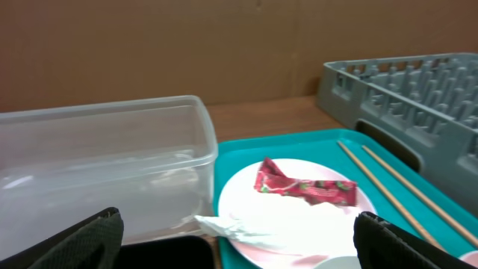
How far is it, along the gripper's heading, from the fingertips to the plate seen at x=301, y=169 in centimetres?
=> 23.4 cm
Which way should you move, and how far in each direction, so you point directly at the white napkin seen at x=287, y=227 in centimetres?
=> Right by 5.7 cm and down by 15.0 cm
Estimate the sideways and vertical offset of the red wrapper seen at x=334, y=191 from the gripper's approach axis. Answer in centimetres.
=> Right by 11.3 cm and down by 11.5 cm
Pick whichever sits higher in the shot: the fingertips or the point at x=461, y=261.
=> The fingertips
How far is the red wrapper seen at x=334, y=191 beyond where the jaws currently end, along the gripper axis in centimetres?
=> 15.9 cm
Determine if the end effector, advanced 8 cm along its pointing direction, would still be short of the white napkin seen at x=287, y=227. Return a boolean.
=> True
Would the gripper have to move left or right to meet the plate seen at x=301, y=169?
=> Right
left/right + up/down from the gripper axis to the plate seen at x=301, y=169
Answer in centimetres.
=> Right by 9.2 cm and down by 13.3 cm
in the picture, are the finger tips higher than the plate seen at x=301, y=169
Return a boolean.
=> False
